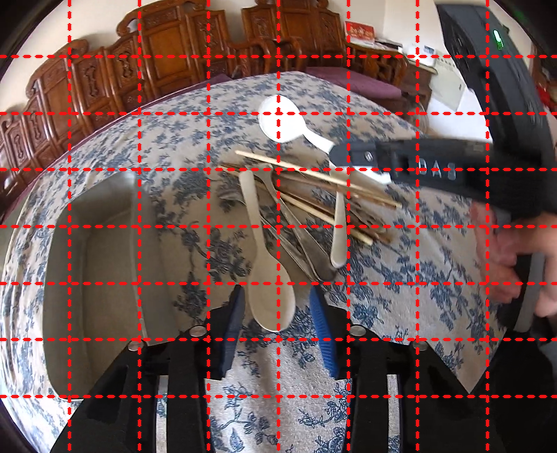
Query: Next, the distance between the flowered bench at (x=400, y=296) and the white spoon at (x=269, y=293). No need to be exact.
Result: 109 millimetres
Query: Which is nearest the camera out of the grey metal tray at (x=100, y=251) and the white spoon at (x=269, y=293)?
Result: The white spoon
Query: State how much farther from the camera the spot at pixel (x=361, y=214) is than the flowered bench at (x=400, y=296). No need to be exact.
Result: 48 millimetres
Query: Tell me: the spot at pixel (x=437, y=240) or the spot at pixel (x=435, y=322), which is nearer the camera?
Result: The spot at pixel (x=435, y=322)
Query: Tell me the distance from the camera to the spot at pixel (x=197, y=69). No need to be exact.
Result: 851 millimetres
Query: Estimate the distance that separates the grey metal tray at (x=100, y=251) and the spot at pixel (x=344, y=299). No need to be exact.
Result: 258 millimetres
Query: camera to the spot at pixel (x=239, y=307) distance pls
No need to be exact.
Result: 100 millimetres
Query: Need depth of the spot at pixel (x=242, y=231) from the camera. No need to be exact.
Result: 194 millimetres
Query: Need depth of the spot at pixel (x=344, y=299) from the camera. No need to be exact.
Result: 155 millimetres
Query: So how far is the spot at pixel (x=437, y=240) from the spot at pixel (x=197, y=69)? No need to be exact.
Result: 1302 millimetres
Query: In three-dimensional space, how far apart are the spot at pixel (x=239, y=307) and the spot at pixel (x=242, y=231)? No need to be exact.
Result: 103 millimetres
